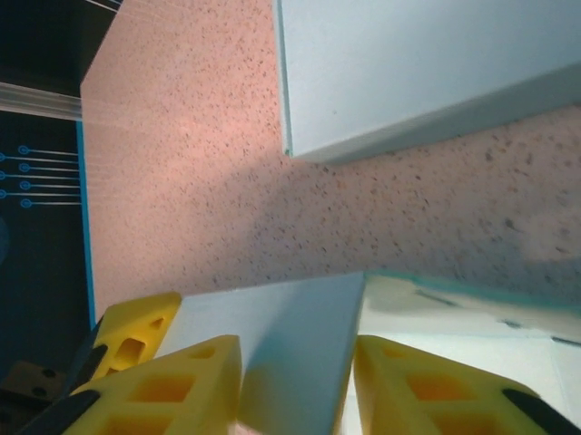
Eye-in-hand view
Question: Along the camera's depth axis, how much farther is pixel (142, 211) than pixel (423, 232)? No need to be exact. Reply in plain English.
Answer: My estimate is 29cm.

Question: Give me the depth of pixel (372, 92). No need to be exact. Reply in plain English.
Answer: The depth is 15cm.

Question: depth from camera for pixel (350, 155)
No need to be exact. Reply in plain English.
Answer: Depth: 20cm.

Question: When you look at this photo, can you tell me which of the two, pixel (513, 119) or pixel (34, 71), is positioned farther away from the camera that took it? Reply in plain English.
Answer: I think pixel (34, 71).

Question: Given 30cm, is the pale sheet seen at (427, 63) nearer the camera than that? (Y/N)
Answer: Y.

Question: depth of pixel (514, 169)
No need to be exact. Reply in plain English.
Answer: It's 15cm away.

Question: Judging from the image, how far is the pale sheet seen at (427, 63) from pixel (514, 169)? No need to be exact. Reply in plain English.
Answer: My estimate is 6cm.

